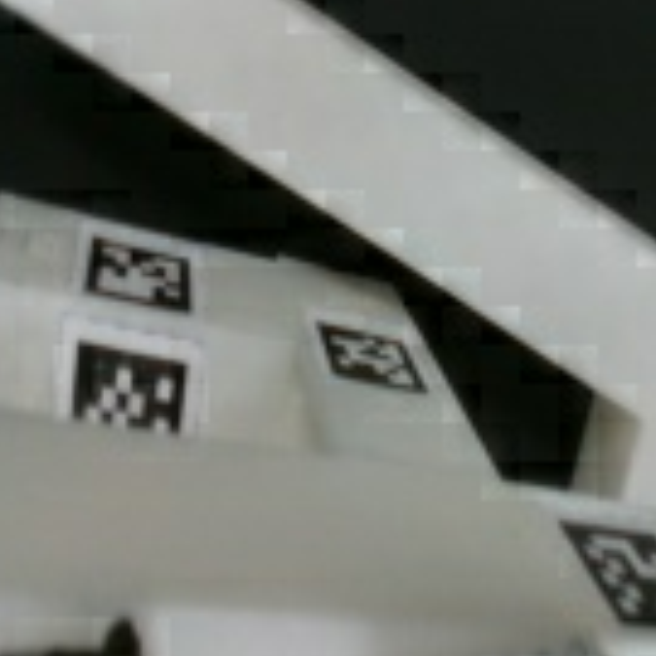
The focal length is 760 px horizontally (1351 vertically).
| d_depth(the spot at pixel (x=318, y=274), the spot at pixel (x=396, y=201)) | 2.5 cm. |
| true distance the spot at pixel (x=318, y=274) to the spot at pixel (x=80, y=26) | 6.0 cm. |
| the spot at pixel (x=80, y=26) compared to the spot at pixel (x=405, y=31), nearer | The spot at pixel (x=80, y=26). |
| the spot at pixel (x=279, y=128) z-depth | 16.0 cm. |
